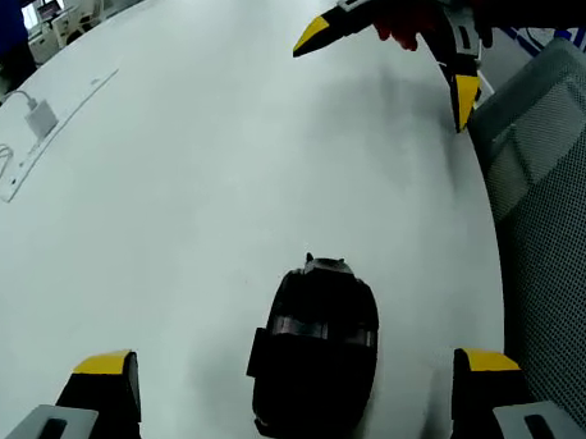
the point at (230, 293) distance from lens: 179 mm.
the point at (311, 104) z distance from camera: 289 mm.
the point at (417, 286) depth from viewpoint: 182 mm.
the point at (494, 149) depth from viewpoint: 268 mm.
